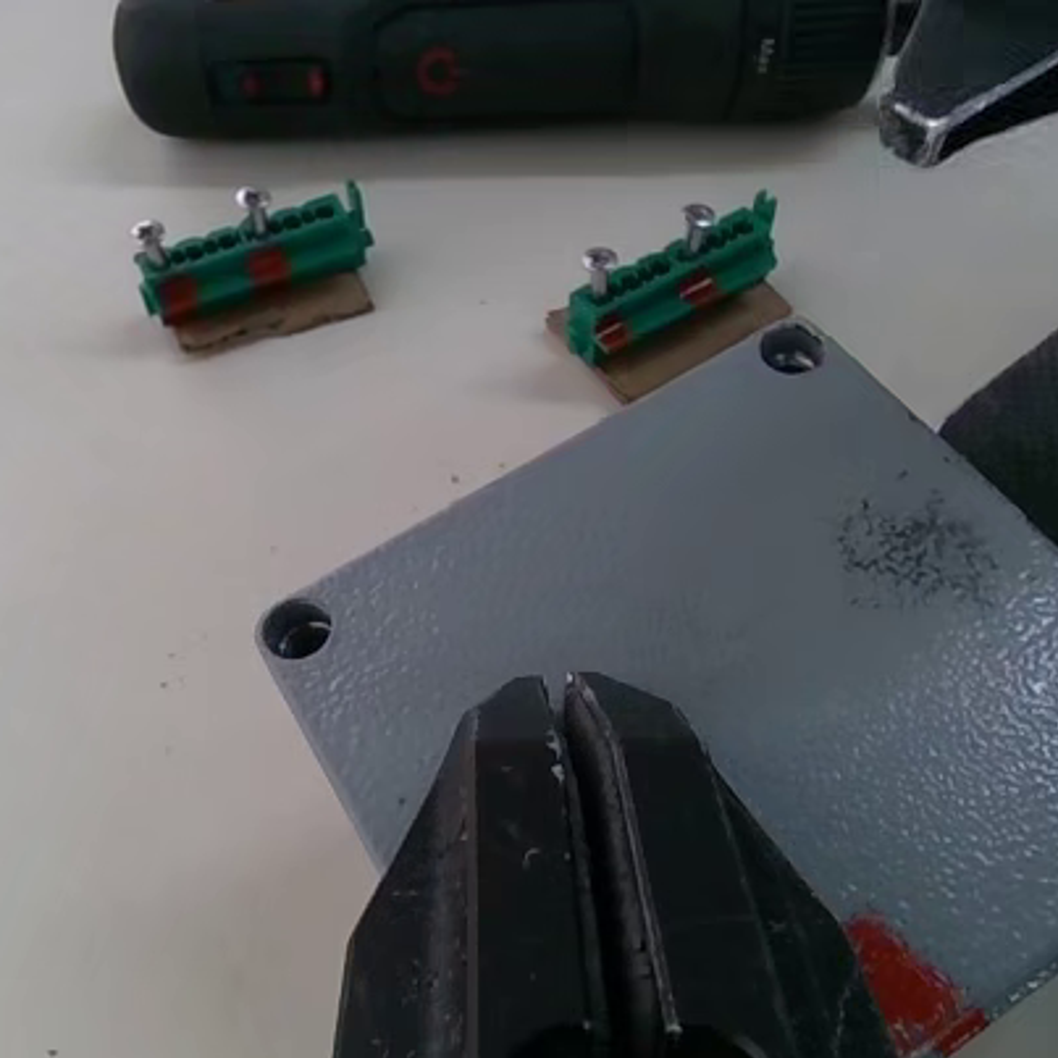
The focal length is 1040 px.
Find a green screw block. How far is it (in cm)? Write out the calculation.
Location: (673, 282)
Edges: (568, 338), (770, 231)
Apparent size = sqrt((770 - 568)**2 + (338 - 231)**2) = 229 px
Actual size ~ 4.6 cm
Depth = focal length * actual size / apparent size = 1040 * 4.6 / 229 = 20.9 cm
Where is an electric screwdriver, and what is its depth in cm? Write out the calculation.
Location: (211, 66)
Edges: (119, 68), (872, 68)
Apparent size = 872 - 119 = 753 px
Actual size ~ 16.6 cm
Depth = focal length * actual size / apparent size = 1040 * 16.6 / 753 = 22.9 cm
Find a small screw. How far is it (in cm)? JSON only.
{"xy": [602, 261], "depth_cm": 19.0}
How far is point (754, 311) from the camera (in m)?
0.21
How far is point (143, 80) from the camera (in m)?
0.22
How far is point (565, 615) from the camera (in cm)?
11.1
